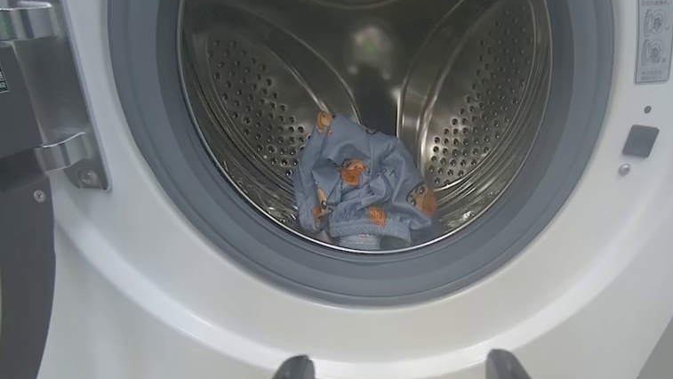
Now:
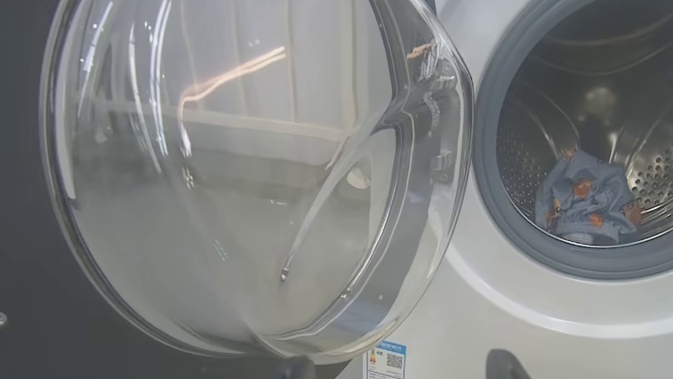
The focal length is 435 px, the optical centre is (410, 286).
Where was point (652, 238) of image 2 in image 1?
[453, 234]
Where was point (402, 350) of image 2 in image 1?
out of view
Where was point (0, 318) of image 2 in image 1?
out of view
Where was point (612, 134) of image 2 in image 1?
[394, 90]
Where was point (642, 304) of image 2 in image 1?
[444, 329]
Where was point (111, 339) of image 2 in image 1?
out of view
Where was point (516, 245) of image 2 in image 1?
[255, 275]
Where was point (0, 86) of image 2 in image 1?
out of view
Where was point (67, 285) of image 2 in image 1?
out of view
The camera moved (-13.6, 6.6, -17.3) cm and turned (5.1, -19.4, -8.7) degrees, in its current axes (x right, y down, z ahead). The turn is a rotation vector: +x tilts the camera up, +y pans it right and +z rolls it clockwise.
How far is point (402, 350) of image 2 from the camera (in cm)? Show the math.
Match in image 1: out of view, so can't triangulate
Depth ≈ 65.9 cm
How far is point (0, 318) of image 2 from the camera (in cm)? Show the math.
Match in image 1: out of view, so can't triangulate
Depth ≈ 18.1 cm
